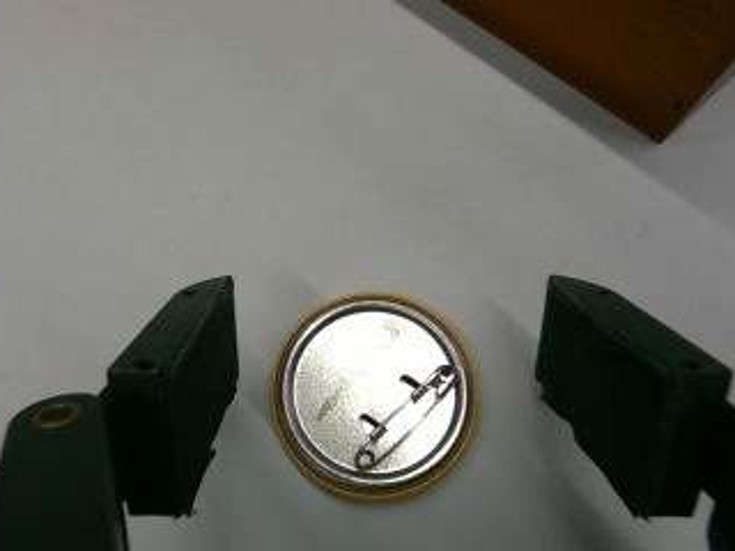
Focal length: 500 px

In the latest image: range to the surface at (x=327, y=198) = 5.2in
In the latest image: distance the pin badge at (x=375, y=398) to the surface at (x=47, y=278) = 3.4in
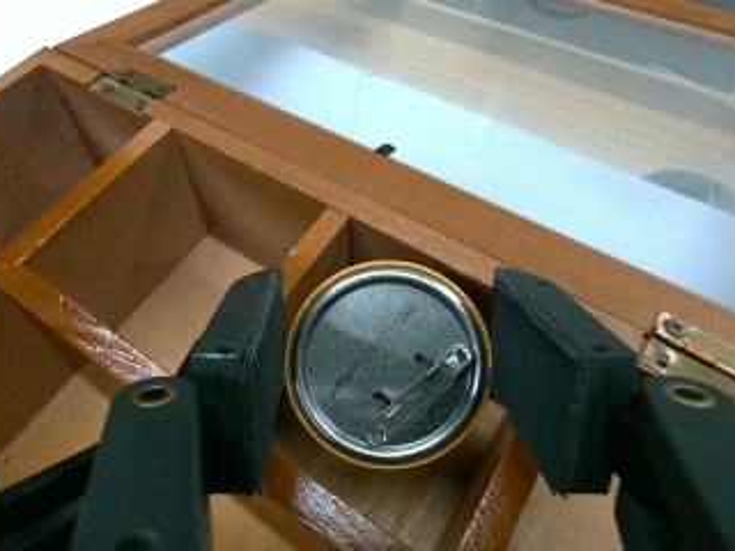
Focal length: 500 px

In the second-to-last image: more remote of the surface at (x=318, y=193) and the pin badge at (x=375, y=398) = The surface at (x=318, y=193)
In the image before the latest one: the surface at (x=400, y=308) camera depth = 4.5in
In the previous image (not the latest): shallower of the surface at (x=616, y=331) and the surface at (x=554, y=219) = The surface at (x=616, y=331)
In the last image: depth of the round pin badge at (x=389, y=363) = 3.7in
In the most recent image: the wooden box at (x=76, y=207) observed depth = 5.1in
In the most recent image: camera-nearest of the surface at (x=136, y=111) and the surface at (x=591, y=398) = The surface at (x=591, y=398)
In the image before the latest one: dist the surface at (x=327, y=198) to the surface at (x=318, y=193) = 0.1in
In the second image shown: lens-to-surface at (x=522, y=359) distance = 3.3in
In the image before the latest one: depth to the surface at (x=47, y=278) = 4.8in
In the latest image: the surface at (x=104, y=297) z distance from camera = 6.0in
